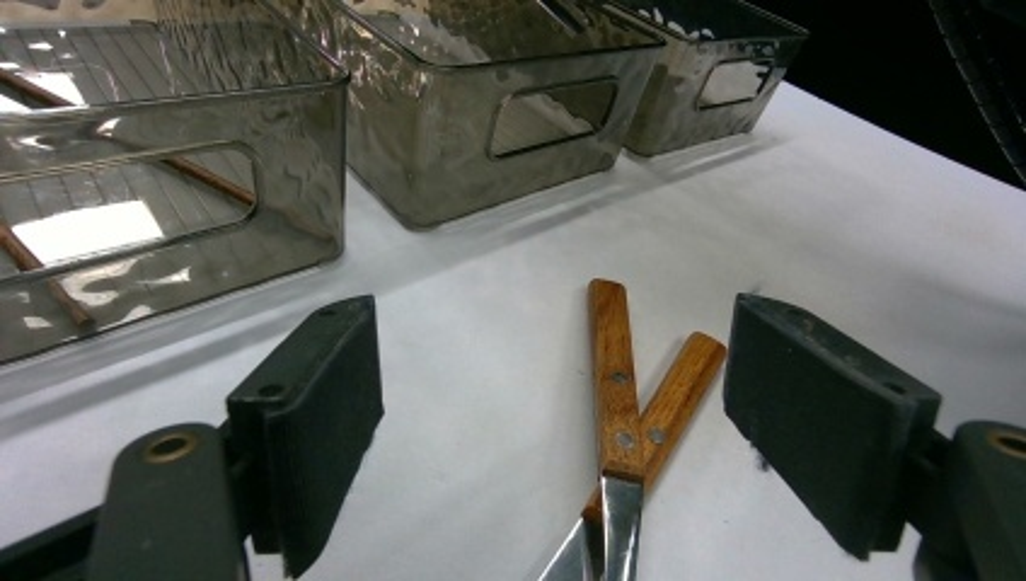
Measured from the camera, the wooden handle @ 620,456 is 6.0 inches away.
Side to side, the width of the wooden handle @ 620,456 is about 0.5 inches.
